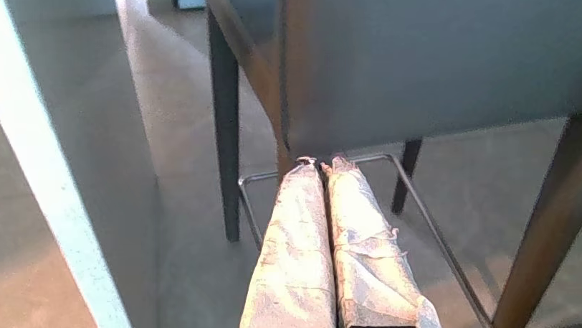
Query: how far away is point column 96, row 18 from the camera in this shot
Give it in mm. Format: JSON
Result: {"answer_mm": 695}
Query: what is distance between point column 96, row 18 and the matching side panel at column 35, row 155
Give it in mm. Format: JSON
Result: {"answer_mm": 350}
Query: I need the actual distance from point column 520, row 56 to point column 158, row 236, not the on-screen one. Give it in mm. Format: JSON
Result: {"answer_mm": 862}
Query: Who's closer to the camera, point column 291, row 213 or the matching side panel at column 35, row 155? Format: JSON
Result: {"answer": "point column 291, row 213"}
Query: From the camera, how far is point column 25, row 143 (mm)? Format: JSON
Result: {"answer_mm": 408}
